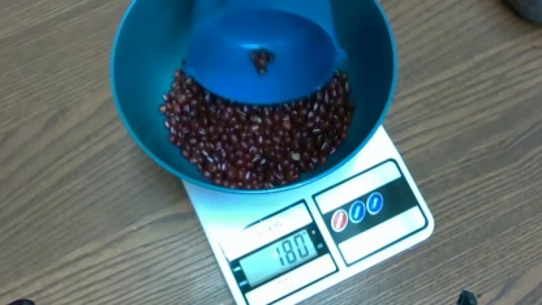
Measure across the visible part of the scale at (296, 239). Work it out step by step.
Real span ≈ 15.2 cm
Opposite edges: (215, 255), (407, 169)
Span in pixels = √((407 − 215)² + (255 − 169)²) = 210 px
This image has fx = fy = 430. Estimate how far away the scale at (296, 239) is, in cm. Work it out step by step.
Depth = focal length × real span / span in pixels = 430 × 15.2 / 210 = 31.1 cm
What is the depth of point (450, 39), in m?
0.363
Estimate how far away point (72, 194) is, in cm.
33.2
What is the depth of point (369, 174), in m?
0.309
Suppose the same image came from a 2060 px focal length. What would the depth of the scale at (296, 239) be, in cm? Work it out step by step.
Depth = focal length × real span / span in pixels = 2060 × 15.2 / 210 = 149.1 cm
